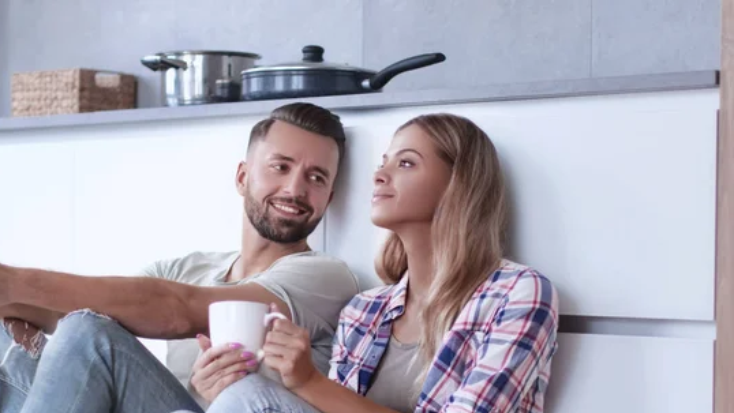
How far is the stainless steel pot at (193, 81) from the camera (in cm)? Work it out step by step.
Endpoints: (142, 64), (260, 56)
Real size ≈ 26.7 cm
Apparent size = √((260 - 142)² + (64 - 56)²) = 118 px
Focal length ≈ 1210 px
Depth = focal length × real size / apparent size = 1210 × 26.7 / 118 = 273.8 cm
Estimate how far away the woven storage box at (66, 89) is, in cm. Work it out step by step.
Endpoints: (10, 94), (137, 86)
Real size ≈ 32.7 cm
Apparent size = √((137 - 10)² + (94 - 86)²) = 127 px
Depth = focal length × real size / apparent size = 1210 × 32.7 / 127 = 311.6 cm
